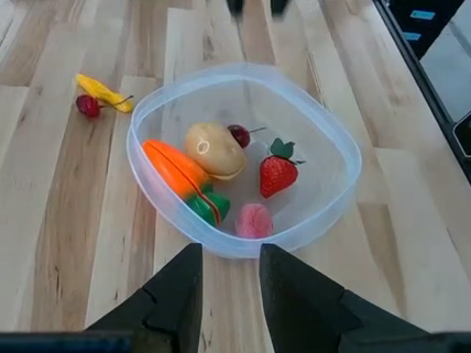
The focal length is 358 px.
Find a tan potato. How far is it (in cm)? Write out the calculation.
Position in the image: (213, 150)
Edges: (190, 126), (241, 171)
Size in pixels = √((241 - 190)² + (171 - 126)²) = 68 px
Actual size ≈ 5.9 cm
Depth = focal length · actual size / size in pixels = 358 · 5.9 / 68 = 31.1 cm
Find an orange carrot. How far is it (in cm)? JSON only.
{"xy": [175, 169], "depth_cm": 26.9}
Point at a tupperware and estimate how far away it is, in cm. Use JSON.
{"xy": [334, 142], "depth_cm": 35.0}
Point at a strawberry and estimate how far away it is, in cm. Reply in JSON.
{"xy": [277, 174], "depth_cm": 29.2}
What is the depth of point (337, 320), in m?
0.063
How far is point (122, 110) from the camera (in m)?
0.350
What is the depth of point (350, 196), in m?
0.328
